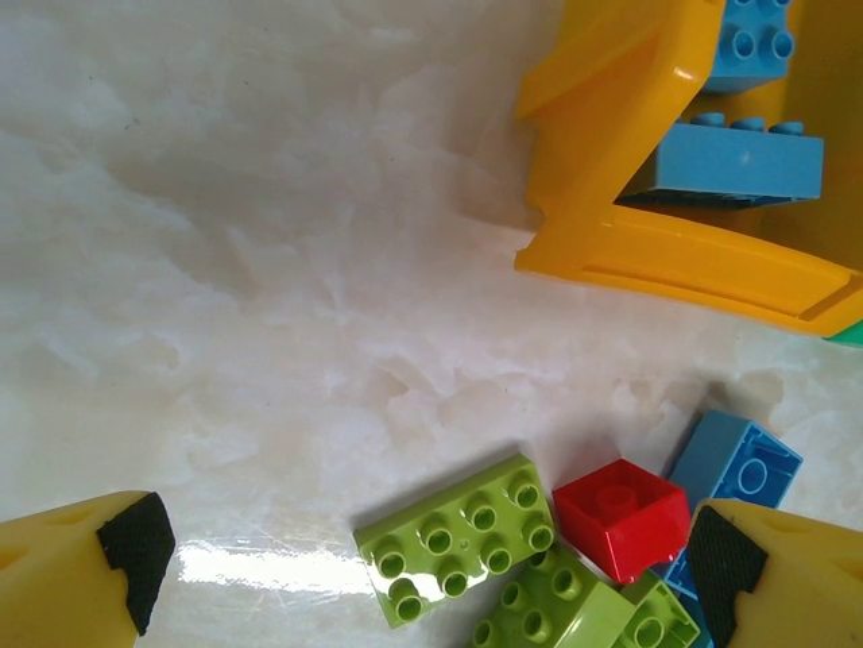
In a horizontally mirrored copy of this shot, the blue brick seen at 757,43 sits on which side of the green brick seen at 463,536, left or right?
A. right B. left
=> B
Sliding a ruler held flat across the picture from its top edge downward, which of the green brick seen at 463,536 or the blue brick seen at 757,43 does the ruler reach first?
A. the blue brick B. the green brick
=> A
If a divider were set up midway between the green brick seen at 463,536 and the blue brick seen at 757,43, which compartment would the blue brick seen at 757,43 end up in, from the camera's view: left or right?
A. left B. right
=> B
